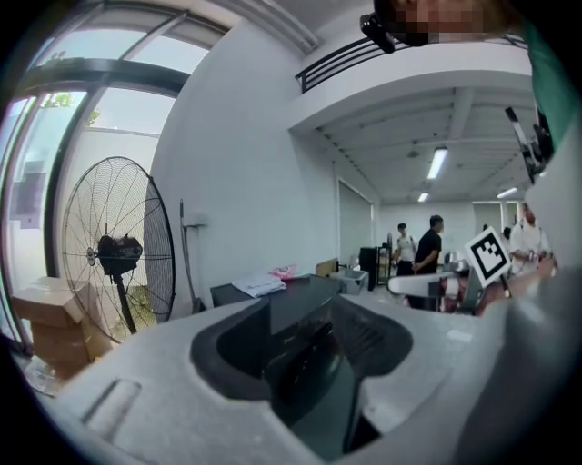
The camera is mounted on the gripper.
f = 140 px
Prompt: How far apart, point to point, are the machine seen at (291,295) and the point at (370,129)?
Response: They're about 227.4cm apart.

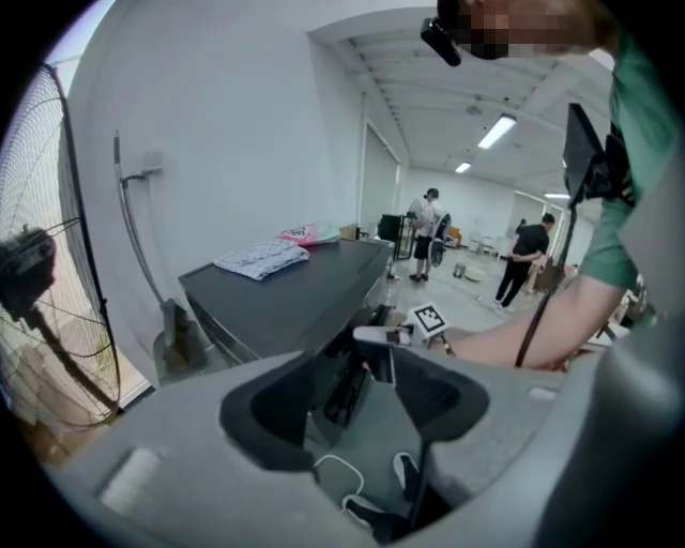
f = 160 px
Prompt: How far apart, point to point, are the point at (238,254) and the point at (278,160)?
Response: They're about 71.6cm apart.

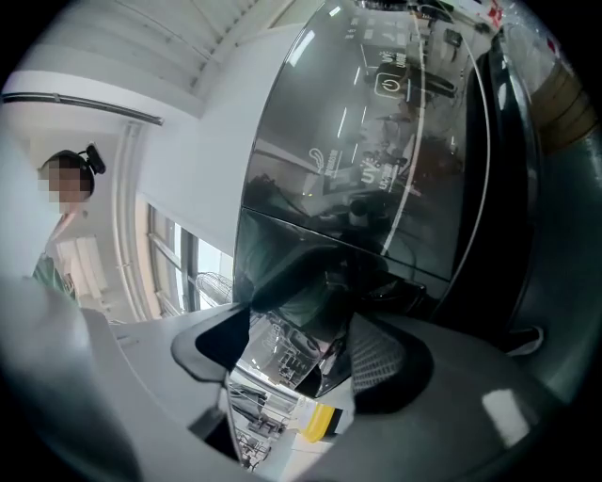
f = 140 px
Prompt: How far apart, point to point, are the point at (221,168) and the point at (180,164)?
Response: They're about 75.8cm apart.

